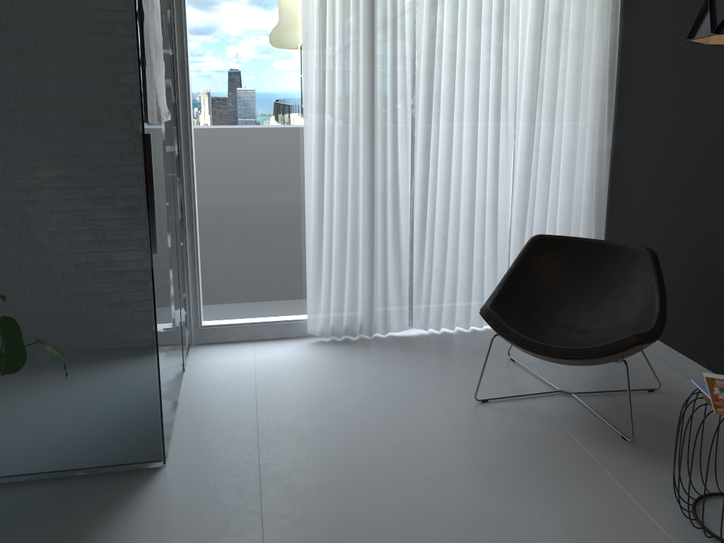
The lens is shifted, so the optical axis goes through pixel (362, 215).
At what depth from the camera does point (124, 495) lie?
7.31 ft

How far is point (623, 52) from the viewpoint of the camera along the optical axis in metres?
3.60

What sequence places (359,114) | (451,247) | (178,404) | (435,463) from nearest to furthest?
(435,463)
(178,404)
(359,114)
(451,247)

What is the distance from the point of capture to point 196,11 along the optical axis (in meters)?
3.30

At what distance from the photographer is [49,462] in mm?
2327

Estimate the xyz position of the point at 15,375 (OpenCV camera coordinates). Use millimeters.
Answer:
(-1246, 572, 2243)

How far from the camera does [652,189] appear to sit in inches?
134

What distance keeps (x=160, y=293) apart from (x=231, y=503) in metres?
0.82

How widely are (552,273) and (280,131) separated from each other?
5.42 ft

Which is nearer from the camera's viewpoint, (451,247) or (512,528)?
(512,528)

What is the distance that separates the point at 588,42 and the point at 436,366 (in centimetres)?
203

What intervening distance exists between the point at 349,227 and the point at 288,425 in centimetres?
123

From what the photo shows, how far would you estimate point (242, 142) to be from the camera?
3.47m

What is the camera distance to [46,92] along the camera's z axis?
6.85 feet

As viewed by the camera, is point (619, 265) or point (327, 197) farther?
point (327, 197)

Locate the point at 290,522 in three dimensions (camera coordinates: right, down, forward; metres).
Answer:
(-0.24, 1.03, 2.09)

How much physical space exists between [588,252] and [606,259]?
0.10 metres

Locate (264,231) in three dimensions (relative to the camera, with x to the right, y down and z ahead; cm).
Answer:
(-56, 9, 358)

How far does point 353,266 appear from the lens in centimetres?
358

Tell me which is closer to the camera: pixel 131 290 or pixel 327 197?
pixel 131 290

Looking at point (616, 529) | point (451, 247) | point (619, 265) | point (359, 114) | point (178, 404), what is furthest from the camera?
point (451, 247)

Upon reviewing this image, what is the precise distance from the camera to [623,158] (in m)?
3.64

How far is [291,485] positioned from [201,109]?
2013mm
